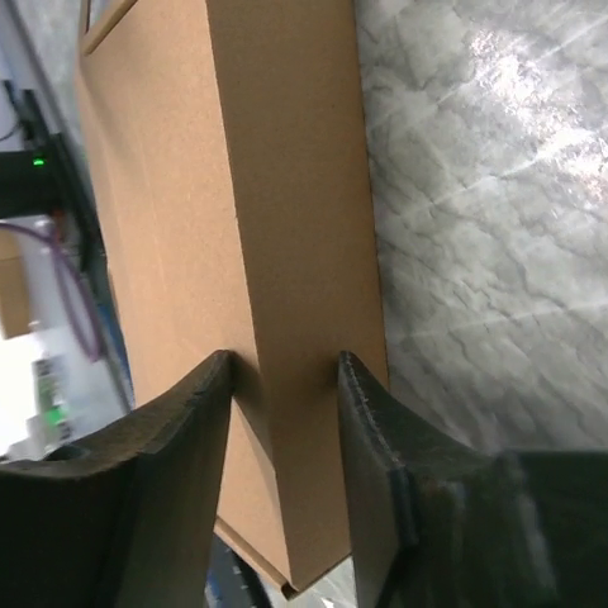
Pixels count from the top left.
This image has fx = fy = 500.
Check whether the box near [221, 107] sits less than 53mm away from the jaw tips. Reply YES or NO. NO
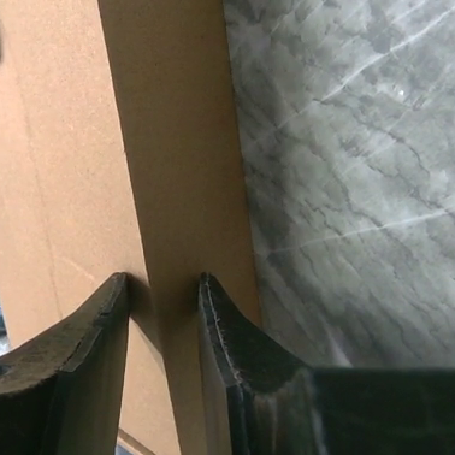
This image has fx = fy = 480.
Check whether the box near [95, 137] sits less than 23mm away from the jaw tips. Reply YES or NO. NO
